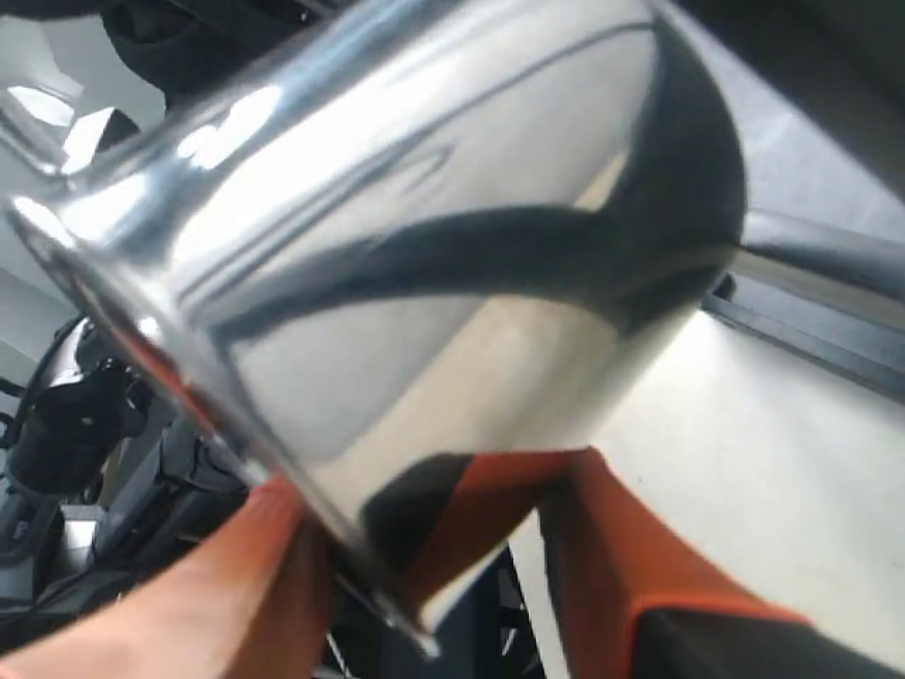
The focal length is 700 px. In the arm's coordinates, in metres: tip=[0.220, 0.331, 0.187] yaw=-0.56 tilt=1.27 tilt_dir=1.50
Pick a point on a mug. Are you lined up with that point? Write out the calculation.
Mug: at (424, 241)
Where the gripper would land, going straight down: right of the picture
Error right in the picture ≈ 0.044 m (measured parallel to the ground, though from here the point appears left of the landing spot)
Error up in the picture ≈ 0.007 m
Picture right, in the arm's axes = (cos(yaw), sin(yaw)) = (cos(-0.56), sin(-0.56)) = (0.847, -0.531)
Picture up, in the arm's axes = (-sin(yaw), cos(yaw)) = (0.531, 0.847)
Move = error right * picture right + error up * picture up = 0.044 * (0.847, -0.531) + 0.007 * (0.531, 0.847) = (0.041, -0.017) m
Target = tip + move = (0.220, 0.331) + (0.041, -0.017) = (0.261, 0.314) m
Distance to move = sqrt(0.041^2 + (-0.017)^2) = 0.044 m
Lined up (within 0.02 m)? 0.044 >= 0.02, so no
